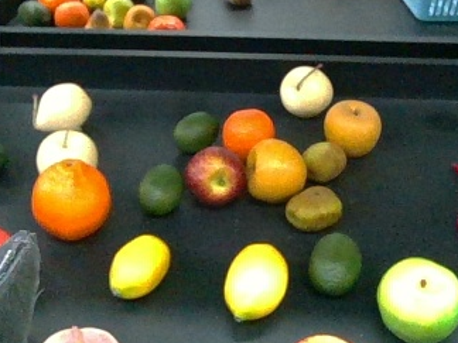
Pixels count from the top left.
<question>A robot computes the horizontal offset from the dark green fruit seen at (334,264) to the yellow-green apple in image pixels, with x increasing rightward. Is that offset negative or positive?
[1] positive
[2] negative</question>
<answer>[1]</answer>
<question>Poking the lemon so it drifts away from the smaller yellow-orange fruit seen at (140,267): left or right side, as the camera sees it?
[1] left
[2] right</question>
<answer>[1]</answer>
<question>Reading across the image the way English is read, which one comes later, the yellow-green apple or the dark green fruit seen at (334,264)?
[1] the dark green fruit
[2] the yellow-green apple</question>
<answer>[2]</answer>
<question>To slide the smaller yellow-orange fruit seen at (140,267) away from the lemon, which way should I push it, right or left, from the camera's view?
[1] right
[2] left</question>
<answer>[2]</answer>
